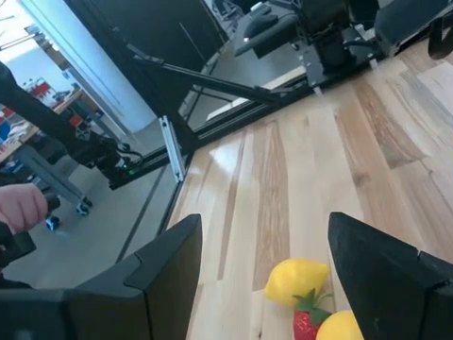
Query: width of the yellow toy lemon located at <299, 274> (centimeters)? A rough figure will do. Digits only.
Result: 5
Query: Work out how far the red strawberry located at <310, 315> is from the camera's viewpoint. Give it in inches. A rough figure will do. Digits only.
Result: 10
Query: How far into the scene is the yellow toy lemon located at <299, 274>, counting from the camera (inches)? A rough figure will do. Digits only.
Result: 11
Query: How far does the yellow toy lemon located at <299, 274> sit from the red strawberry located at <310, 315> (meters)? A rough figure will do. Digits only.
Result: 0.04
